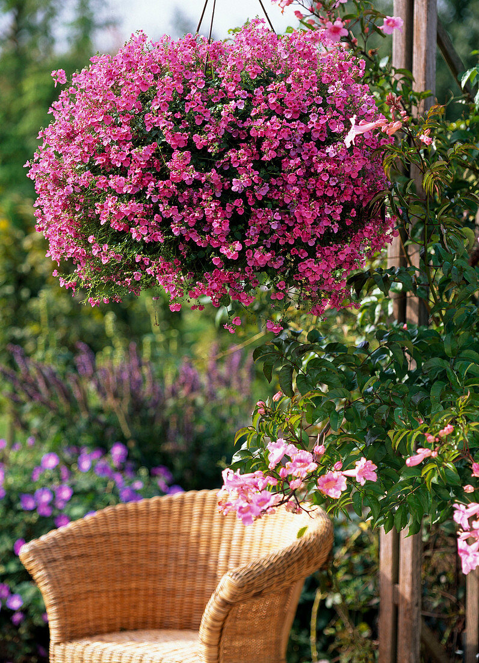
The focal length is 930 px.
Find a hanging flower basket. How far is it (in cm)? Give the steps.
Location: (214, 172)
Edge pixels: (34, 179), (378, 161)
Span in the image = sqrt((378 - 34)^2 + (179 - 161)^2) = 344 px
Physical span ≈ 55.2 cm
Depth = focal length * physical span / span in the image = 930 * 55.2 / 344 = 149.2 cm
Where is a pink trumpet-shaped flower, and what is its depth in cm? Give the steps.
Location: (361, 128)
Edge pixels: (344, 139), (385, 118)
Span in the image = sqrt((385 - 344)^2 + (139 - 118)^2) = 46 px
Physical span ≈ 7.1 cm
Depth = focal length * physical span / span in the image = 930 * 7.1 / 46 = 143.5 cm
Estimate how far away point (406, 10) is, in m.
1.979
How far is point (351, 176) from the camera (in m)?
1.507
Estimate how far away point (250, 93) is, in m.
1.485
